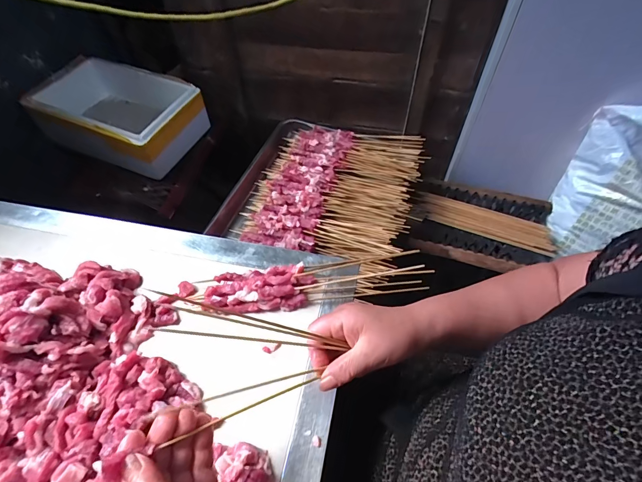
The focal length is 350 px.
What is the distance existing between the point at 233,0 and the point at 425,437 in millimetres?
901

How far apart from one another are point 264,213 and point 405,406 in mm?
410

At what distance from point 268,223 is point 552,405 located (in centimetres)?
51.8

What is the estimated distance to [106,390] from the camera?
0.360 m

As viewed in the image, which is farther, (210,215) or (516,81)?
(210,215)

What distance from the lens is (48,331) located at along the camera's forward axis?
372mm

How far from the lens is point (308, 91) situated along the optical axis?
946 millimetres

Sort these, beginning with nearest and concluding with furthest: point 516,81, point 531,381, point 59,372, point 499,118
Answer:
point 531,381 < point 59,372 < point 516,81 < point 499,118

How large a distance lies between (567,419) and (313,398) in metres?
0.231

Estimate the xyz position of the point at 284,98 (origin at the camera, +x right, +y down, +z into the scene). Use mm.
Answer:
(-99, -392, 968)

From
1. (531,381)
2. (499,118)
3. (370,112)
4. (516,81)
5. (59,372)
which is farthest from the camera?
(370,112)

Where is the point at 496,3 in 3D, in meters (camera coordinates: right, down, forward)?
(0.355, -0.478, 0.707)

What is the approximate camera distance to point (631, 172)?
0.661 m

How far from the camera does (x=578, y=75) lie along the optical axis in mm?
733

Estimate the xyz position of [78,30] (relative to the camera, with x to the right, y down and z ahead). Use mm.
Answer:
(-634, -547, 932)

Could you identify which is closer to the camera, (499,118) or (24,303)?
(24,303)

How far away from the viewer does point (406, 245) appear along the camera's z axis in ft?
2.585

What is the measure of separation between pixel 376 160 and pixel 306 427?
57.3 cm

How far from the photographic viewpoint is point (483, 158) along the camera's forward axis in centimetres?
89.9

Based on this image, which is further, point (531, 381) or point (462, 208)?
point (462, 208)

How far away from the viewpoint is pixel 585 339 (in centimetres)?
23.8

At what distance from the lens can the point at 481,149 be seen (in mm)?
877

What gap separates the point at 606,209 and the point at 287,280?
0.718 m
